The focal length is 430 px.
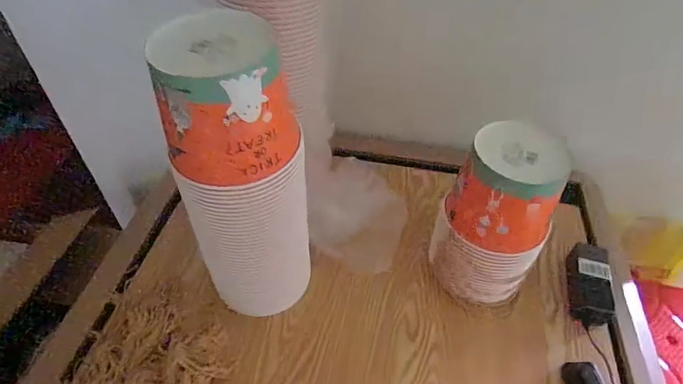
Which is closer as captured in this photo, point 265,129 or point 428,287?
point 265,129

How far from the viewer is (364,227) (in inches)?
31.38

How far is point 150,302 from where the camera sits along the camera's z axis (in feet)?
2.226

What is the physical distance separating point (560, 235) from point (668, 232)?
450 millimetres

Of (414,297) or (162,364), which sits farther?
(414,297)

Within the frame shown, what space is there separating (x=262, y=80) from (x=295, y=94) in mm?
332

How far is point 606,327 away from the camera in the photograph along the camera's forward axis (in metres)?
0.666

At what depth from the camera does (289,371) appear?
2.076 ft

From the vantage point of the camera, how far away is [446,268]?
707mm

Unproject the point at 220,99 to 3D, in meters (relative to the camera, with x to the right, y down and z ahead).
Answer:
(-0.112, -0.085, 0.397)

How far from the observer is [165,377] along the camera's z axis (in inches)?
22.84

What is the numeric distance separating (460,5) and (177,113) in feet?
3.121

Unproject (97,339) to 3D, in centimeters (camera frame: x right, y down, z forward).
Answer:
(-36.6, 22.1, 64.7)

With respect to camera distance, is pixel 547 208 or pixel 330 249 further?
pixel 330 249

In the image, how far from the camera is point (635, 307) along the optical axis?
2.388 ft

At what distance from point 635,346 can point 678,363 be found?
275mm

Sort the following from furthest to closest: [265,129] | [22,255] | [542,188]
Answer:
[22,255] → [542,188] → [265,129]

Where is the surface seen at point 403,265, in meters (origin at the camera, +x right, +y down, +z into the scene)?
(0.106, 0.125, 0.739)

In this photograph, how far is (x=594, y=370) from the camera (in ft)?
2.031

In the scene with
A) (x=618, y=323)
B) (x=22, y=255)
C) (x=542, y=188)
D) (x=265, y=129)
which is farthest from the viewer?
(x=618, y=323)

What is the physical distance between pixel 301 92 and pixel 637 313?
2.210ft

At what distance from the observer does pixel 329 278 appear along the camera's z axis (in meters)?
0.733

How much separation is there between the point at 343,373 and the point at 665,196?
1098 millimetres
